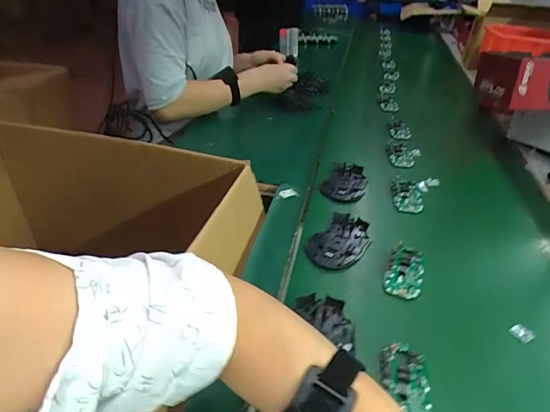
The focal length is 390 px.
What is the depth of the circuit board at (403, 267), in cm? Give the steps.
Opposite edges: (413, 248), (397, 297)
Physical size ≈ 6.8 cm
Apparent size = √((413 - 397)² + (297 - 248)²) = 52 px
Depth = focal length · physical size / apparent size = 390 · 6.8 / 52 = 51.0 cm
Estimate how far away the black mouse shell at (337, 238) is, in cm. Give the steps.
Opposite edges: (363, 219), (317, 266)
Physical size ≈ 9.3 cm
Apparent size = √((363 - 317)² + (266 - 219)²) = 66 px
Depth = focal length · physical size / apparent size = 390 · 9.3 / 66 = 55.0 cm
